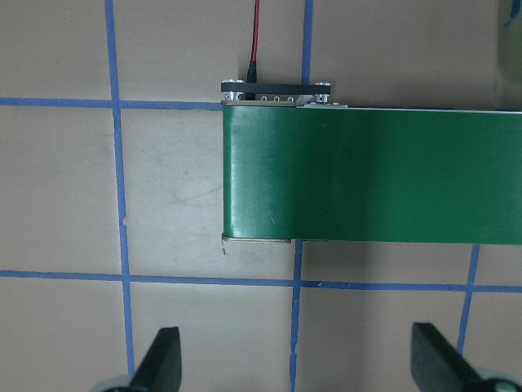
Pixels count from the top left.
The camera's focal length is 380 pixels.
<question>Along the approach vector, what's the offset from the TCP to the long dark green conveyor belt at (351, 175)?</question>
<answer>about 26.9 centimeters</answer>
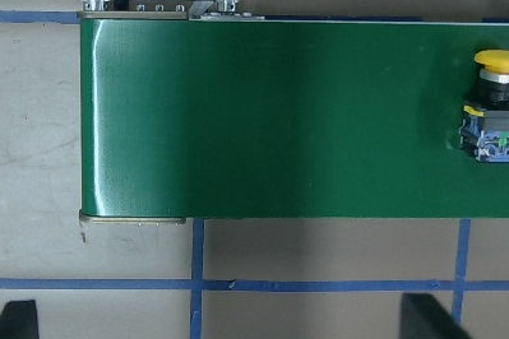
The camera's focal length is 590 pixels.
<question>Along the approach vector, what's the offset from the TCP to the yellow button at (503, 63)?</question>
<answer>about 27.2 centimeters</answer>
